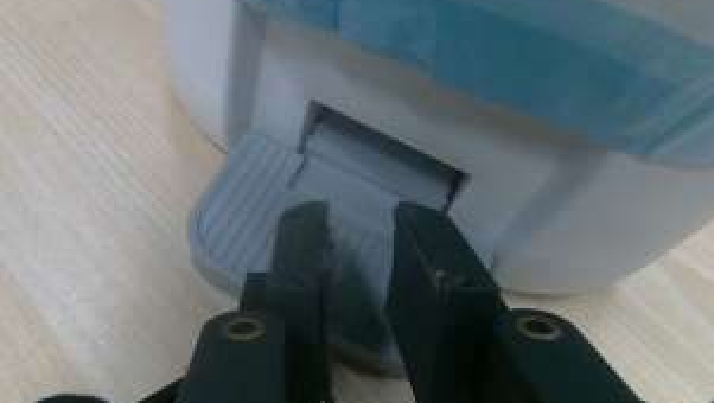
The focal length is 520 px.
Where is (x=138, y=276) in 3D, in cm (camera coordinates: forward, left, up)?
(11.6, 5.1, -1.7)

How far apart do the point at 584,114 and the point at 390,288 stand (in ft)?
0.141

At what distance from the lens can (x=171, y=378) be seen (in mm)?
105

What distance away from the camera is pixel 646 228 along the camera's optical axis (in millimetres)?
116

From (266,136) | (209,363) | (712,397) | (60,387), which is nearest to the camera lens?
(209,363)

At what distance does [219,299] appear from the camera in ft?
0.374

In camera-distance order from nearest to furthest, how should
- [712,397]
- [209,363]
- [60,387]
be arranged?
[209,363] < [60,387] < [712,397]

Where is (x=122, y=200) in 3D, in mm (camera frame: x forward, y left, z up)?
(127, 60, 0)

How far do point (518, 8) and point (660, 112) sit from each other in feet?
0.091

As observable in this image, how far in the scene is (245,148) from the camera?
0.379 ft

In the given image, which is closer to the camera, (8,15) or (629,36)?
(629,36)

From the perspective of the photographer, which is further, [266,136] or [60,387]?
[266,136]

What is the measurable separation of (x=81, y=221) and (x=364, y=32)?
0.082 metres

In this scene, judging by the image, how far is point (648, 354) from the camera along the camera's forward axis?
0.145 meters

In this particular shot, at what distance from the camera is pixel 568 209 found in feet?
0.359

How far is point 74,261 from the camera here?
0.373 ft

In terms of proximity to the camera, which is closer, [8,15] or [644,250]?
[644,250]

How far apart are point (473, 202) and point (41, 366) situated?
0.099 meters

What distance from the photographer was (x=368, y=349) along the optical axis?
0.092 metres

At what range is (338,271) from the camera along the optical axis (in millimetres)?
98

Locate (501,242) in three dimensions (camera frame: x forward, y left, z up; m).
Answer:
(0.125, -0.034, -0.010)

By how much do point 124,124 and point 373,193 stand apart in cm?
8.0

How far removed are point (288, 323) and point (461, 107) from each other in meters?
0.058
